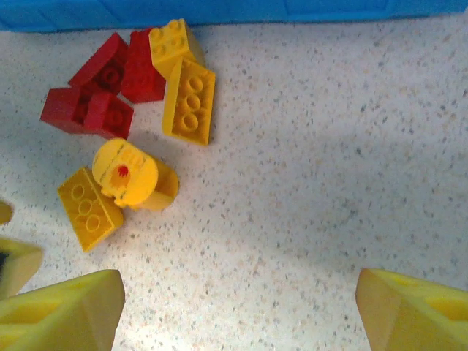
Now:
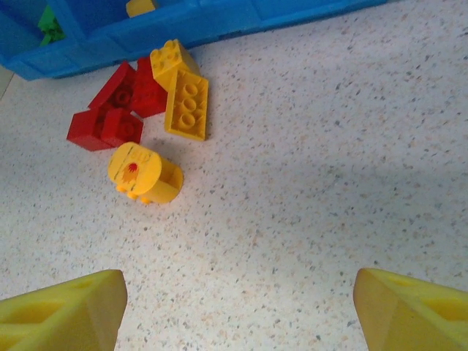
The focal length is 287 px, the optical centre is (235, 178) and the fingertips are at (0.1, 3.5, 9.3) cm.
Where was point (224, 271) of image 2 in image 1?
[220, 297]
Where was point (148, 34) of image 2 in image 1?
[147, 2]
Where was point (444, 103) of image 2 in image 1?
out of view
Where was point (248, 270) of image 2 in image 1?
[246, 299]
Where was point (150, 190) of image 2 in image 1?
[142, 202]
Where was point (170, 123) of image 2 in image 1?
[170, 125]
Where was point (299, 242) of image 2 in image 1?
[304, 278]
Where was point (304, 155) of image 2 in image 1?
[318, 182]
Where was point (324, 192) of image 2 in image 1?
[336, 228]
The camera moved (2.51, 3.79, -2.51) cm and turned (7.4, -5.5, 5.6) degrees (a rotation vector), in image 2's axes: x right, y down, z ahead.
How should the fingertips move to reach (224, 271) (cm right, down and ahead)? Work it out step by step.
Match in image 1: (220, 297)
Lens distortion: small
Corrected for the turn = (220, 297) rotated by (-7.4, 5.5, -5.6) degrees = (262, 343)
Parallax in y = 343 - 271 = 72 px
Pixels from centre = 343 - 178 = 165 px
Depth = (focal length * move down - pixels from centre * move ahead) / parallax = (287 * 3.79 - 165 * (-2.51)) / 72 = (1087.73 - (-414.15)) / 72 = 1501.88 / 72 = 20.9 cm
Right of the camera = (x - centre x) * depth / focal length = (224 - 235) * 20.9 / 287 = -0.8 cm
Down from the camera = (y - centre y) * depth / focal length = (271 - 178) * 20.9 / 287 = 6.8 cm
Offset = (right, down, depth) - fingertips = (-0.8, 6.8, 20.9) - (0.1, 3.5, 9.3) = (-0.9, 3.3, 11.6) cm
Between the fingers? no
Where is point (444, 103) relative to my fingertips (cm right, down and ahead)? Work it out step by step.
Match in image 1: out of view, so can't triangulate
Estimated depth ≈ 18.4 cm
Right of the camera ≈ 13.6 cm
Down from the camera ≈ -4.9 cm
Offset = (right, down, depth) - fingertips = (13.6, -4.9, 18.4) - (0.1, 3.5, 9.3) = (13.5, -8.4, 9.1) cm
Between the fingers? no
